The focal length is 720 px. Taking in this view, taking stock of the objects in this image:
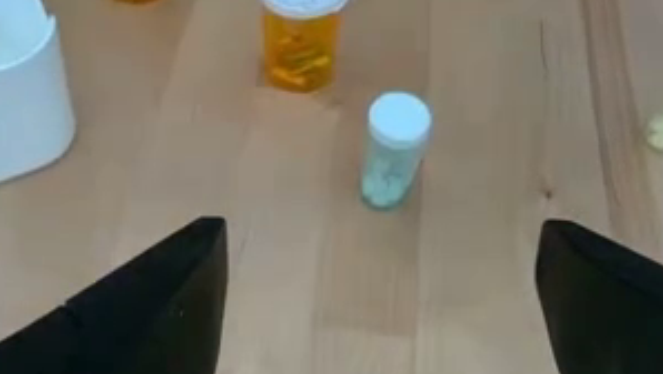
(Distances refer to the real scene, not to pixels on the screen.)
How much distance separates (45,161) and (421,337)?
20.0cm

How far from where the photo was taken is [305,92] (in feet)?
1.299

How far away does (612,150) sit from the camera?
0.391 m

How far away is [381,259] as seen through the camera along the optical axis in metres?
0.345

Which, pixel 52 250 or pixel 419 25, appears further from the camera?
pixel 419 25

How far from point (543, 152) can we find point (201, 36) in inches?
7.98

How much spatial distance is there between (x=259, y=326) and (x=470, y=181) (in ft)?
0.432

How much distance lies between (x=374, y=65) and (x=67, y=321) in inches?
13.82

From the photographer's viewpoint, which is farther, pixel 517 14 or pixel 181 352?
pixel 517 14

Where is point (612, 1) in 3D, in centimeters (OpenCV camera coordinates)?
(18.0, -11.9, 45.7)

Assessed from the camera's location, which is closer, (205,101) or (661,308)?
(661,308)

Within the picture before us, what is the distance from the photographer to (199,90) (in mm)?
391

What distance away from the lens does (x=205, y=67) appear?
15.77 inches

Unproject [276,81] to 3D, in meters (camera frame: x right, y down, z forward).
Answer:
(-0.030, -0.058, 0.392)

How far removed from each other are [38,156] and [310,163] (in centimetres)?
13.4

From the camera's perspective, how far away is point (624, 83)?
41.9cm

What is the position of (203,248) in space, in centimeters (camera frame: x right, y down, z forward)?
(-1.7, 0.8, 9.6)

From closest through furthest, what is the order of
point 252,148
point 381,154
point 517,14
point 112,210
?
point 381,154 < point 112,210 < point 252,148 < point 517,14

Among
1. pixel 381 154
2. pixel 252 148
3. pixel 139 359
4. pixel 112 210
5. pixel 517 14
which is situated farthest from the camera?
pixel 517 14

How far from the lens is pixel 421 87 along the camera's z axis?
405 millimetres

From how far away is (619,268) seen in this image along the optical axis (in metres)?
0.089

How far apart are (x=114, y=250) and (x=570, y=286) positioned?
0.277 m

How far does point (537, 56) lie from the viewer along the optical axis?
1.393 ft
